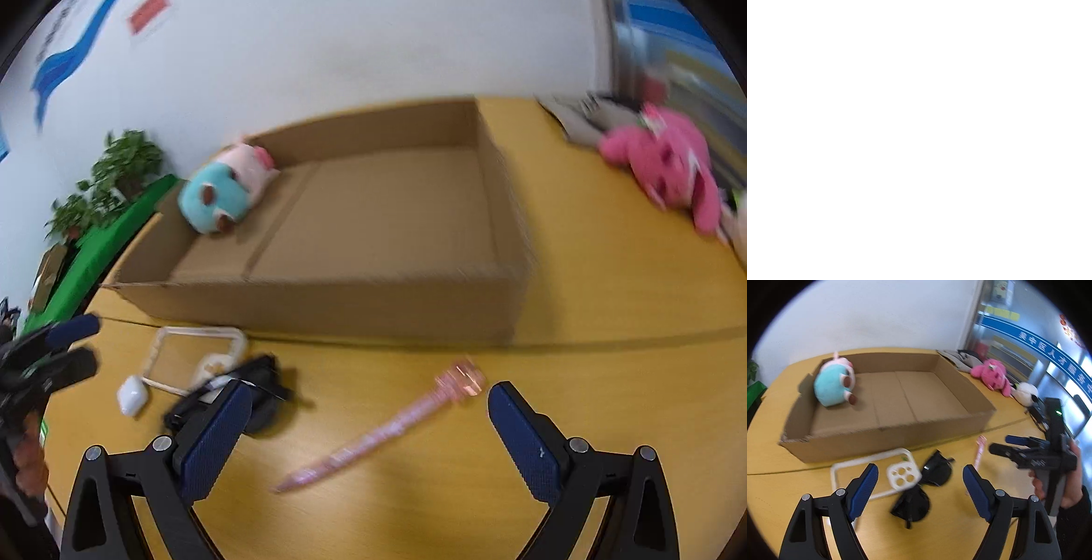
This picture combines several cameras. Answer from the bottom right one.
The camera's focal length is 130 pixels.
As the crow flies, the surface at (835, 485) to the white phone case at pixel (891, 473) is 3.9 in.
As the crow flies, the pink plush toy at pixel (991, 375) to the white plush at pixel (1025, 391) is 8.4 in.
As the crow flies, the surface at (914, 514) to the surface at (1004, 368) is 32.1 in.
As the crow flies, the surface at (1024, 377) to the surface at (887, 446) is 36.8 in.
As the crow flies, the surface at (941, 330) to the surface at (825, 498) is 42.5 in.
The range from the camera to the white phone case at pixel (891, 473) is 8.1 in.
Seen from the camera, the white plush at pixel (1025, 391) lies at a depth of 19.8 in.
